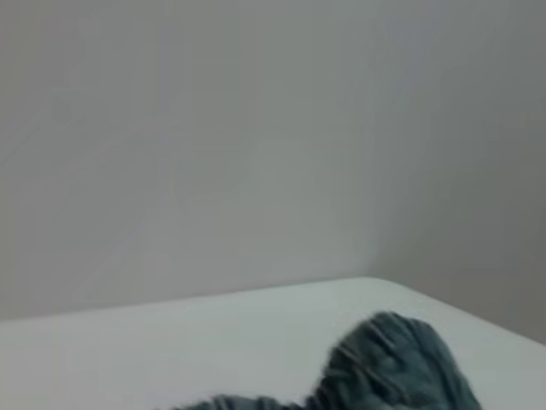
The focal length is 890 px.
For the spot at (521, 317) versus the spot at (199, 299), the deeper object is the spot at (521, 317).
For the spot at (88, 319) versus the spot at (43, 21), the deeper object is the spot at (88, 319).
The depth at the spot at (56, 243) is 52.5 centimeters.
The vector from the spot at (199, 299) to the spot at (34, 306) has a length of 13.6 centimeters.
From where the picture was taken, the spot at (255, 92) is about 59.9 centimeters away.
